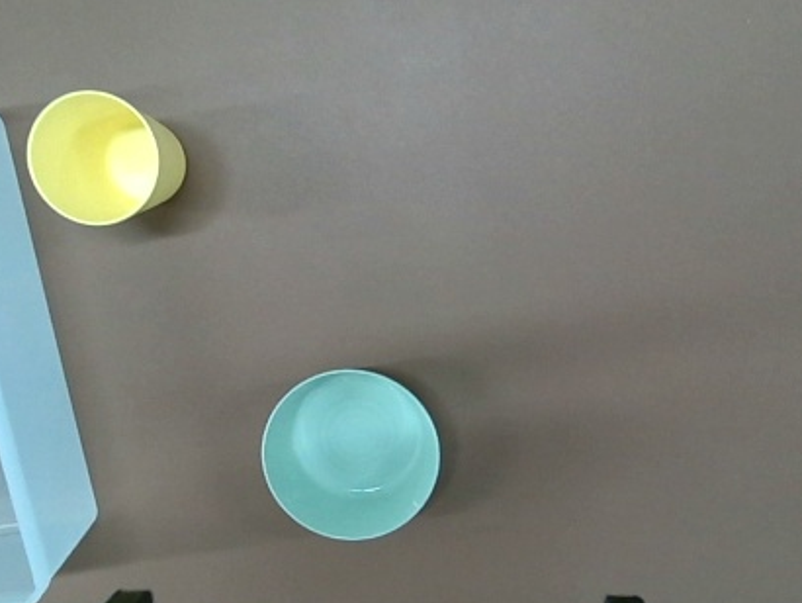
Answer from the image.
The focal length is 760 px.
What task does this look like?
Probably tabletop pick-and-place with dishes

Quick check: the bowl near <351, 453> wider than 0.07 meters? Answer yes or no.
yes

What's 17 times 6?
102

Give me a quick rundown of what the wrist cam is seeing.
A yellow cup and a teal bowl are sitting apart on a plain brown-grey surface, and both look empty. Part of a light blue bin or tray shows at the left edge. Two small dark tips, probably the gripper's, poke in at the bottom.

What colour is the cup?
The cup is yellow.

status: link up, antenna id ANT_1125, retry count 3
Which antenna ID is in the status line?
The antenna ID is ANT_1125.

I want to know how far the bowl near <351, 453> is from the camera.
0.553 meters

